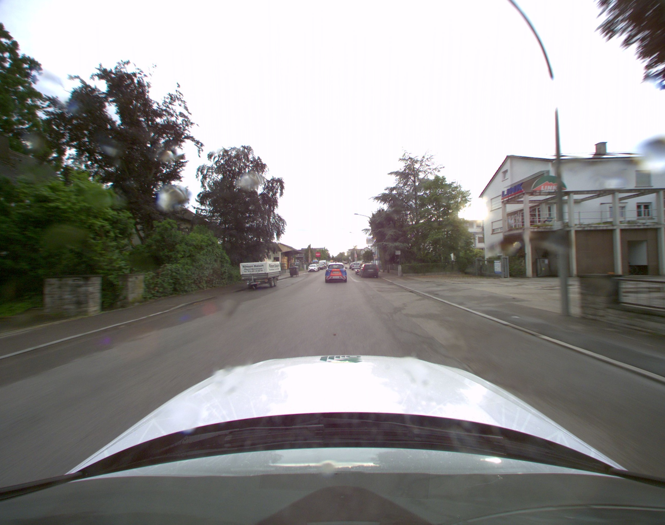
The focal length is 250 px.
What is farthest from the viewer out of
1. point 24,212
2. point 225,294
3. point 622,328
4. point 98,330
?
point 225,294

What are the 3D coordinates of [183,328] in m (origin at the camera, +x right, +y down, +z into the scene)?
(-4.05, 1.75, 6.54)

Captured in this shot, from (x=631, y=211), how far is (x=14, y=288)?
129 feet

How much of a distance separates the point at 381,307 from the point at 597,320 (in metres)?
5.31

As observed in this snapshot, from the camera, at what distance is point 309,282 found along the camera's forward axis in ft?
69.3

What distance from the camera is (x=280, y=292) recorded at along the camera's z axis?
1412 cm

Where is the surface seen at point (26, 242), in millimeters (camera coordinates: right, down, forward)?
(-10128, -597, 8110)

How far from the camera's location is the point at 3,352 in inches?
197

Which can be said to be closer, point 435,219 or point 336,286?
point 336,286

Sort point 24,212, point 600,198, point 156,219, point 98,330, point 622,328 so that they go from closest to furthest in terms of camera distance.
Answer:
point 622,328 < point 98,330 < point 24,212 < point 156,219 < point 600,198

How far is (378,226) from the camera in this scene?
107 feet

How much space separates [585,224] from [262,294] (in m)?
24.0

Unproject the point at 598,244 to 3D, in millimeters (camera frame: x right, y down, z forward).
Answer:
(19818, -1220, 18856)

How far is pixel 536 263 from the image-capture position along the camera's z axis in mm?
20199

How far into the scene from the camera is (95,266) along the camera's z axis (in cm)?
1051

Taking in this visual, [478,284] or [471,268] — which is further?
[471,268]

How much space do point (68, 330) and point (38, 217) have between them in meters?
4.54

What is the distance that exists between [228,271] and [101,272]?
9211 mm

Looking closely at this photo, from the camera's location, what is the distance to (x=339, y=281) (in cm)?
1999

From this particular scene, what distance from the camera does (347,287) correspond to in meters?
15.8

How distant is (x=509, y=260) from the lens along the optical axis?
18.5 meters

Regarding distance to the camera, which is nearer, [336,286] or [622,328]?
[622,328]

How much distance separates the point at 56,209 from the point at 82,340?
5495 millimetres
